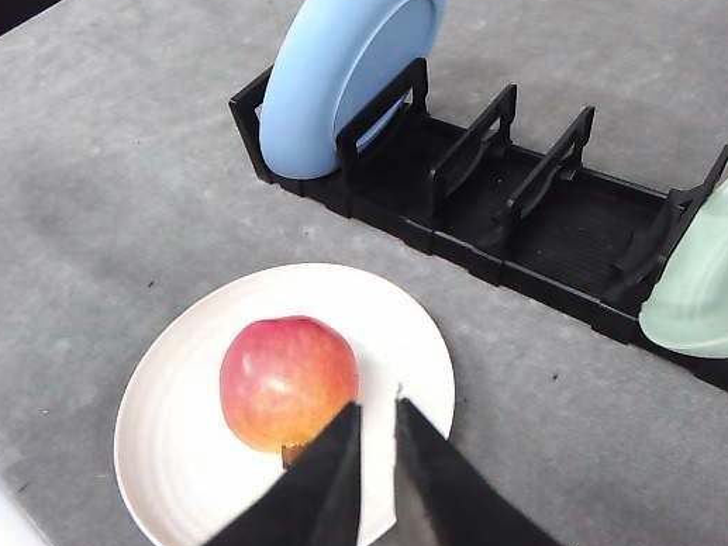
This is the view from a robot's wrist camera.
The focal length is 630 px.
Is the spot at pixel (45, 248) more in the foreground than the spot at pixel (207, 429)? Nope.
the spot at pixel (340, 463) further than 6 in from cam Nope.
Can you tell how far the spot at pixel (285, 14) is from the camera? It's roughly 27.8 in from the lens.
